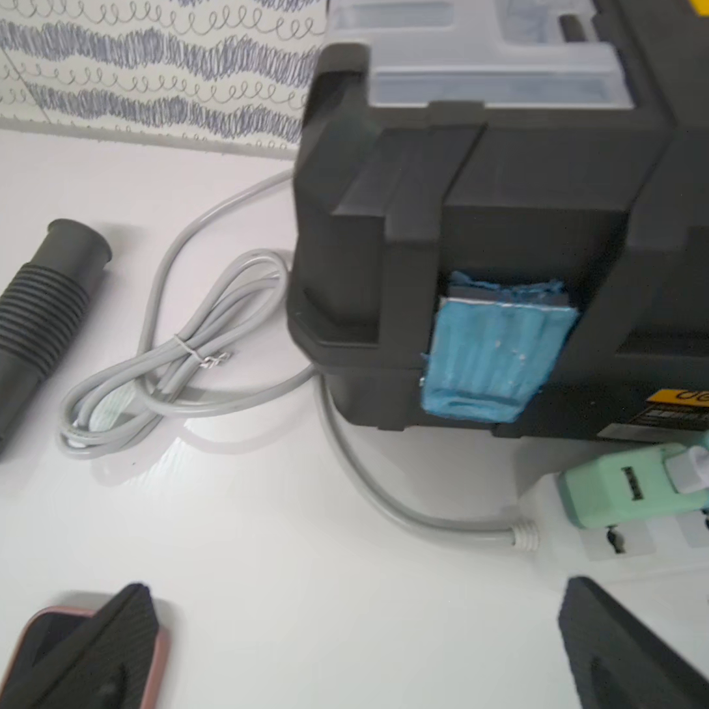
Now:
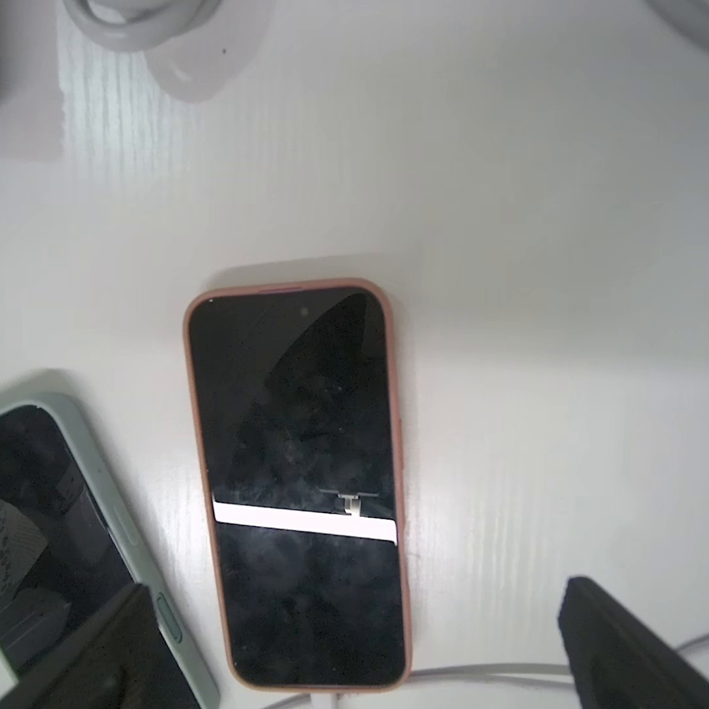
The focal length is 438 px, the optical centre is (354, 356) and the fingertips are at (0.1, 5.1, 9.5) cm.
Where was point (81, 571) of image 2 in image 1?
out of view
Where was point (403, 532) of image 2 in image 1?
out of view
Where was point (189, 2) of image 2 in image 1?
[119, 443]
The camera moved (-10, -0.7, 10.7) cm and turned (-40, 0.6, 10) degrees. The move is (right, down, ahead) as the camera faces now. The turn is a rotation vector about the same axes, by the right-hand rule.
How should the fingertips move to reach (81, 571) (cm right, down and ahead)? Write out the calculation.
In image 1: out of view, so can't triangulate
Depth by eye ≈ 17.3 cm
Right of the camera ≈ -10.8 cm
Down from the camera ≈ 8.0 cm
Offset = (right, down, depth) - fingertips = (-10.8, 8.0, 17.3) - (0.1, 5.1, 9.5) = (-10.9, 2.9, 7.8) cm
Between the fingers? no
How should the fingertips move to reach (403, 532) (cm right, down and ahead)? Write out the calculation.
In image 1: out of view, so can't triangulate
Depth by eye ≈ 16.2 cm
Right of the camera ≈ 1.8 cm
Down from the camera ≈ 6.1 cm
Offset = (right, down, depth) - fingertips = (1.8, 6.1, 16.2) - (0.1, 5.1, 9.5) = (1.7, 1.0, 6.7) cm
Between the fingers? no
